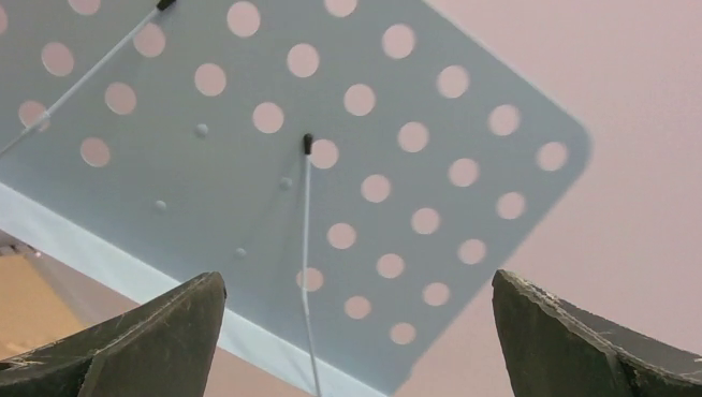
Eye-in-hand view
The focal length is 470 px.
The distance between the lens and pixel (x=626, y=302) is 47.1 centimeters.
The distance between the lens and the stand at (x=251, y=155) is 32.1 centimeters.
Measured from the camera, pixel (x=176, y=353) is 10.8 centimeters away.
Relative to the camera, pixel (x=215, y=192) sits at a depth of 32.9 centimeters.
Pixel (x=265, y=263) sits 34.4 centimeters from the camera.
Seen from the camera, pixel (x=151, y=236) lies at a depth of 33.8 centimeters.
